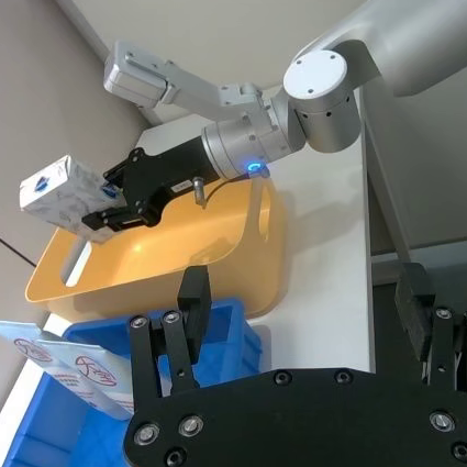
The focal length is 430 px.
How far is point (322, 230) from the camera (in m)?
0.574
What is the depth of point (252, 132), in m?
0.386
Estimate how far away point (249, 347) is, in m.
0.440
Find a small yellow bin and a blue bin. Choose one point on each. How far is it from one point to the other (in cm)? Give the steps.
Small yellow bin: pixel (228, 224), depth ~ 60.5 cm
Blue bin: pixel (66, 445), depth ~ 45.9 cm
Difference across the image ~ 28.4 cm
Depth difference = 60.5 - 45.9 = 14.6 cm
Total distance = sqrt(difference across the image**2 + depth difference**2) = sqrt(28.4**2 + 14.6**2) = 31.9 cm
